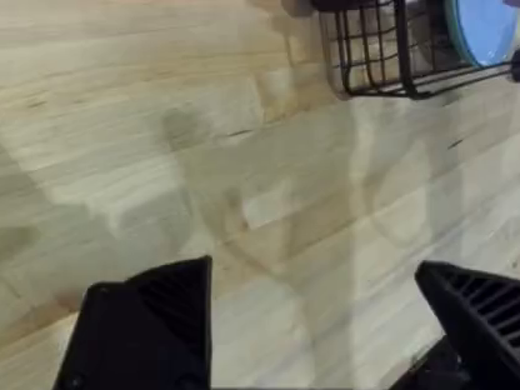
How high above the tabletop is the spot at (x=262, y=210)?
About 0.0 centimetres
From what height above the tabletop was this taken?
About 31.8 centimetres
